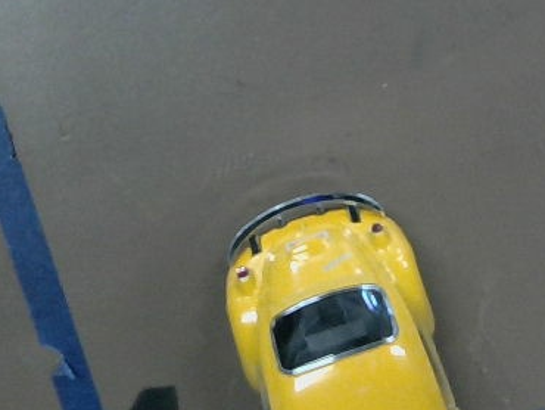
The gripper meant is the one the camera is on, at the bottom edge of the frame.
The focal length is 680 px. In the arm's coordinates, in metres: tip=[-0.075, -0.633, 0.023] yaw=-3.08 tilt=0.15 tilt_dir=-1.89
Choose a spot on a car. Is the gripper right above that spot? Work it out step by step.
Car: at (330, 314)
Where the gripper would land: (383, 404)
Offset right in the image ≈ -0.012 m
Offset up in the image ≈ 0.023 m
Image right, in the arm's axes = (cos(yaw), sin(yaw)) = (cos(-3.08), sin(-3.08)) = (-0.998, -0.062)
Image up, in the arm's axes = (-sin(yaw), cos(yaw)) = (0.062, -0.998)
Move = offset right × image right + offset up × image up = -0.012 × (-0.998, -0.062) + 0.023 × (0.062, -0.998) = (0.013, -0.022) m
Target = tip + move = (-0.075, -0.633) + (0.013, -0.022) = (-0.062, -0.655) m
Distance to move = √(0.013² + (-0.022)²) = 0.026 m
Lined up (within 0.02 m)? 0.026 ≥ 0.02, so no
